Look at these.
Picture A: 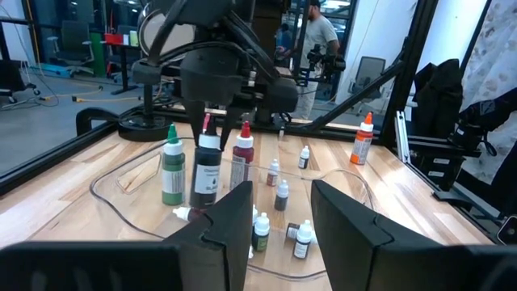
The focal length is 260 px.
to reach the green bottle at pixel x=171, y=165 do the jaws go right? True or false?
False
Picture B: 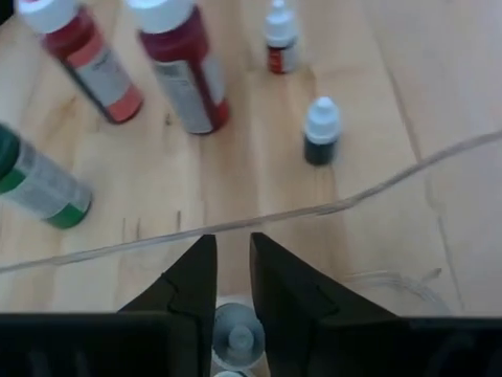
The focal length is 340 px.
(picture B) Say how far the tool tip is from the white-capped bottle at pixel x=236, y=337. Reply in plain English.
Straight-line range from the fingertips to the white-capped bottle at pixel x=236, y=337: 1.1 inches.
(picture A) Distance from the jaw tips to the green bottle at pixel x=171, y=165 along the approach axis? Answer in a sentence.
Along the tool axis, the green bottle at pixel x=171, y=165 sits beyond the tool tip by 9.5 inches.
